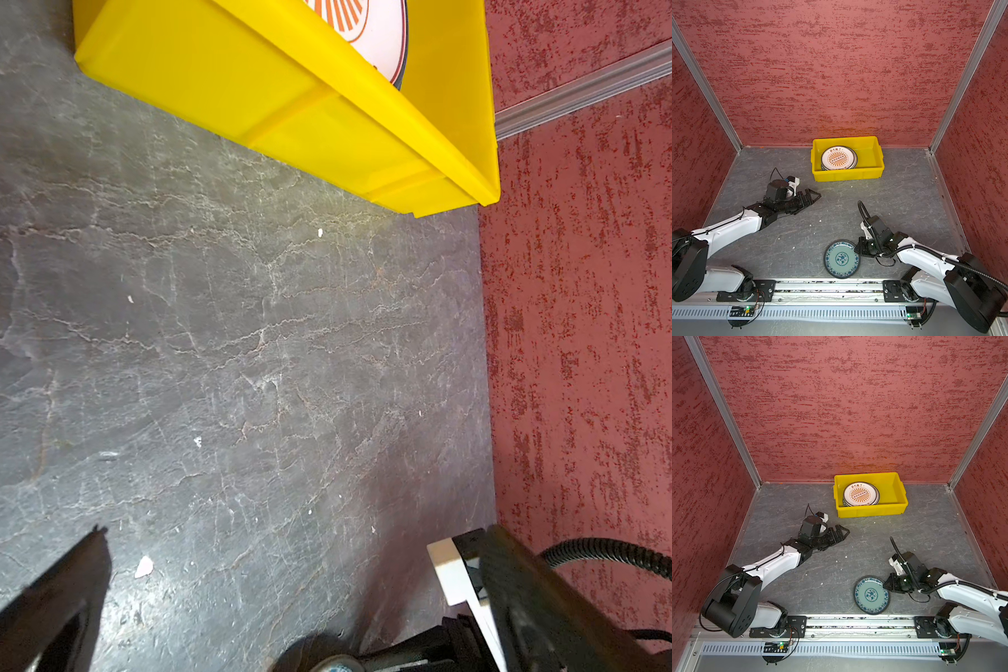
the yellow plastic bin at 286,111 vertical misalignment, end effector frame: Up by 9.6 cm.
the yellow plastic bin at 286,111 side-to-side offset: Left by 0.5 cm.
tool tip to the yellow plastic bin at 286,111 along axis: 17.3 cm.
